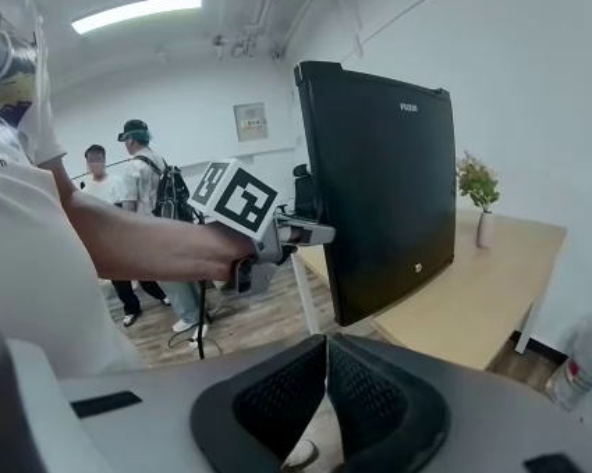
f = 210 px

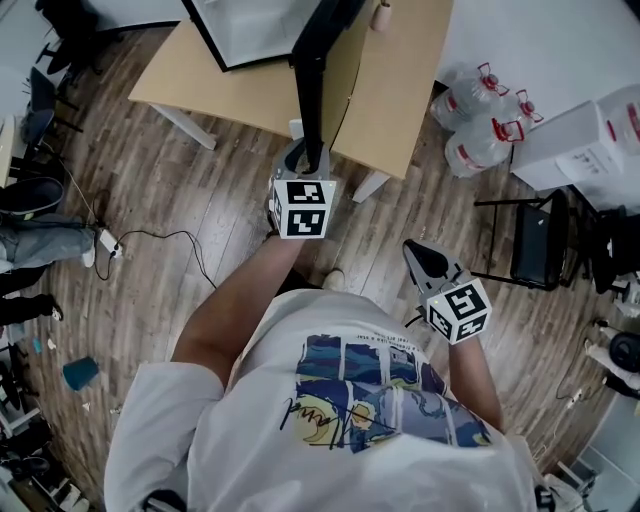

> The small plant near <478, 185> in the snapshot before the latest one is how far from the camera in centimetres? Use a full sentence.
Looking through the camera, the small plant near <478, 185> in the snapshot before the latest one is about 51.5 centimeters away.
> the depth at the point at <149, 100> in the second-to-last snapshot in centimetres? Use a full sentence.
The camera is separated from the point at <149, 100> in the second-to-last snapshot by 240.7 centimeters.
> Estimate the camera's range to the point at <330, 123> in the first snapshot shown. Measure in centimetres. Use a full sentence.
The point at <330, 123> in the first snapshot shown lies at roughly 28.7 centimeters from the camera.
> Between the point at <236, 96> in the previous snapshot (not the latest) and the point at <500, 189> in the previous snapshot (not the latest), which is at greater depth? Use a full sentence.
For the point at <236, 96> in the previous snapshot (not the latest) versus the point at <500, 189> in the previous snapshot (not the latest), the deeper object is the point at <236, 96> in the previous snapshot (not the latest).
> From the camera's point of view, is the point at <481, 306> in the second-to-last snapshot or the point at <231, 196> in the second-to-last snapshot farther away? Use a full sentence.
Of the two, the point at <231, 196> in the second-to-last snapshot and the point at <481, 306> in the second-to-last snapshot, the farther is the point at <481, 306> in the second-to-last snapshot.
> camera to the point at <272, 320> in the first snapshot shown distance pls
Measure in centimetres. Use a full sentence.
The camera depth at the point at <272, 320> in the first snapshot shown is 163.8 centimeters.
